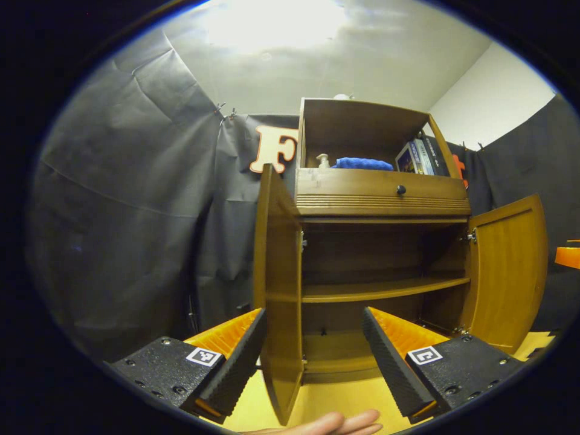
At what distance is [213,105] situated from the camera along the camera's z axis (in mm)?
772

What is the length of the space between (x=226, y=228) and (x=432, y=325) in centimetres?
94.1

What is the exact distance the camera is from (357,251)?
690 millimetres

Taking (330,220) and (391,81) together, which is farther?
(391,81)

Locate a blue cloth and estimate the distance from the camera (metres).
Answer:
[360,163], 0.501 metres

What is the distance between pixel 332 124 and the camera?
74.3 centimetres

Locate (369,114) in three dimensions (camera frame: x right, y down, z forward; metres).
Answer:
(0.316, -0.496, 0.653)

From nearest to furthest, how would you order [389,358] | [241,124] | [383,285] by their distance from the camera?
1. [389,358]
2. [383,285]
3. [241,124]

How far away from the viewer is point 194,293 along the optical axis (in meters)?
0.58

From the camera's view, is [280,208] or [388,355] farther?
[280,208]

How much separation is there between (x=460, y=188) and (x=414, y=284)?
14.37 inches

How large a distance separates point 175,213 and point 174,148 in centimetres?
26.4

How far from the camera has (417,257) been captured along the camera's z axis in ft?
2.11

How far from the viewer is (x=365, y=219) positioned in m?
0.43

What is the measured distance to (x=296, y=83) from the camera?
1.73 metres

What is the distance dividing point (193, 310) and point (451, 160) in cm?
110.2

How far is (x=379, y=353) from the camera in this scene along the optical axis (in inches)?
3.26

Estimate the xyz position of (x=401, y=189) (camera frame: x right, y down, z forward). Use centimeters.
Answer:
(27.7, -8.2, 42.2)

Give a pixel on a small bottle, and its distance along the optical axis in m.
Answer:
(323, 161), 0.716 m

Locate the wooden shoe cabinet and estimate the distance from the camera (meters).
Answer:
(378, 199), 0.431 meters
